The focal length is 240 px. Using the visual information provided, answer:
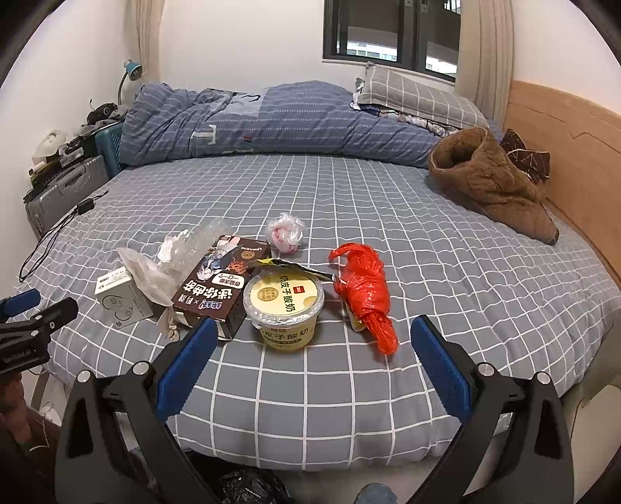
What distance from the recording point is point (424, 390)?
22.4 cm

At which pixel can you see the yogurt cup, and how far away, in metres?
(285, 306), 0.233 metres

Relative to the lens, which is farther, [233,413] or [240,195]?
[240,195]

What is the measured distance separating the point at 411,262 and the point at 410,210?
22.1 cm

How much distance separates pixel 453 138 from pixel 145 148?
47.51 inches

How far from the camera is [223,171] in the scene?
766 mm

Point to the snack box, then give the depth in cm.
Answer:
(217, 287), 28.0 cm

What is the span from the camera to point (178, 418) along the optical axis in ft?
0.614

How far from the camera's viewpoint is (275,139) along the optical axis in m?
0.850

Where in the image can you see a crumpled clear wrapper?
[285,233]

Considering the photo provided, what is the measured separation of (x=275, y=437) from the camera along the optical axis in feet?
0.612

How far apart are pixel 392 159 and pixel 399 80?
0.446m

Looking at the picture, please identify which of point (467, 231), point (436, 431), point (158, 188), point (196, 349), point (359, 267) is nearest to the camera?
point (196, 349)

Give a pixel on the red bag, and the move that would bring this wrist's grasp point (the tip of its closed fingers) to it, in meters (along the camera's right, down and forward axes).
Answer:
[366,295], offset (0.059, 0.013, 0.146)

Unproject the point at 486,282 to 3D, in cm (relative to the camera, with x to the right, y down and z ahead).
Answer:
(31.1, 5.4, 35.6)

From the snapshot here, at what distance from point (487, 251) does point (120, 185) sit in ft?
4.032

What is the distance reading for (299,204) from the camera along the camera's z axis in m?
0.565

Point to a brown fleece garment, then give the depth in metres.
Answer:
[488, 182], 0.522 metres

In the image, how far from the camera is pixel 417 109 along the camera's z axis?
2.716ft

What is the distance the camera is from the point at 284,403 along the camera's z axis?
0.684 feet

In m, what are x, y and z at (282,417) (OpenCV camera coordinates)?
(-0.034, 0.166, 0.199)

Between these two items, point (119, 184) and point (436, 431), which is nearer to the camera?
point (436, 431)
